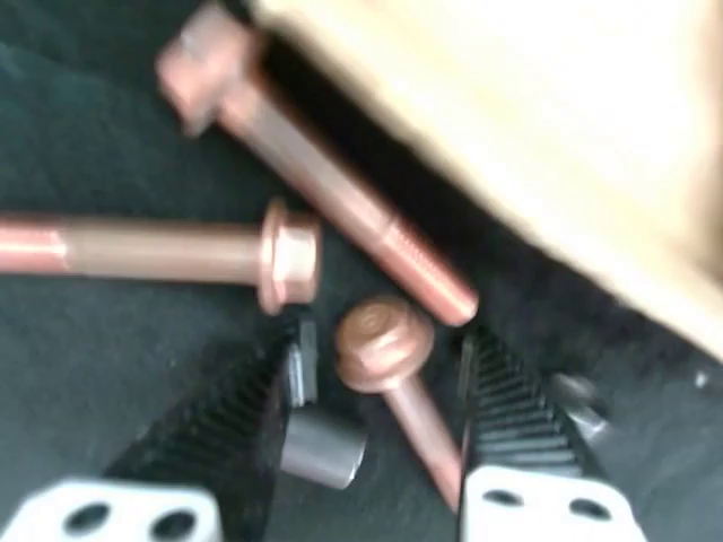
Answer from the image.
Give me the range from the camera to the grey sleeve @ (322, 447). Its depth is about 119 mm.
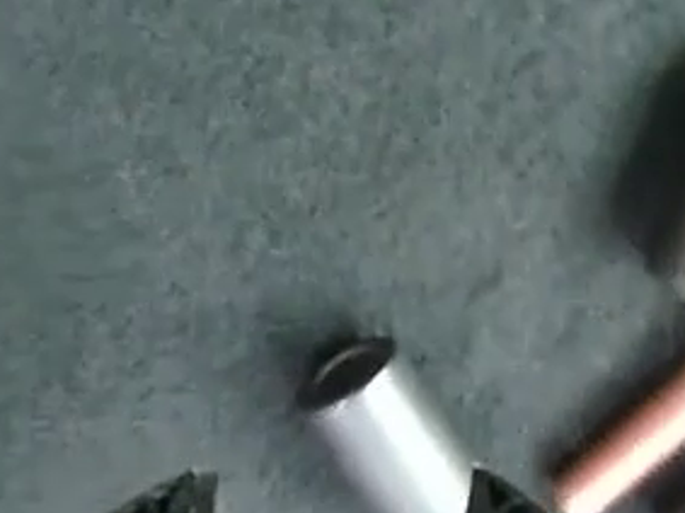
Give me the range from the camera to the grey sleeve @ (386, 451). Its depth is about 165 mm.
